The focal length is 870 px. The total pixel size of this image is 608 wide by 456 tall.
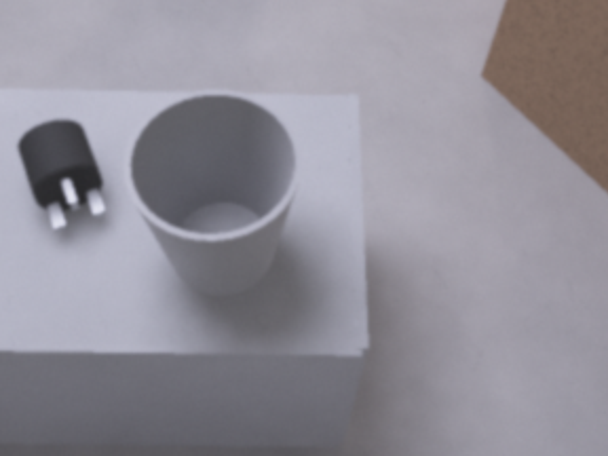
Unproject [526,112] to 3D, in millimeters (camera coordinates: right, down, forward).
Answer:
(194, -100, 754)

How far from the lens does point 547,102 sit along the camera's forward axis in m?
0.721

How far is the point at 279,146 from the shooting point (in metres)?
0.427

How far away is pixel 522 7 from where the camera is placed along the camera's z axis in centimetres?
67.9

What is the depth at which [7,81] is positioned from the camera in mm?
759

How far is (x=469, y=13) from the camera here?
2.667 ft

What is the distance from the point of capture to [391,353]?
2.150 ft

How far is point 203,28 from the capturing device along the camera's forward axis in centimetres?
79.4

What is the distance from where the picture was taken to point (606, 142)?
68.9 centimetres

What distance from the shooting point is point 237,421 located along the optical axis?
565 mm
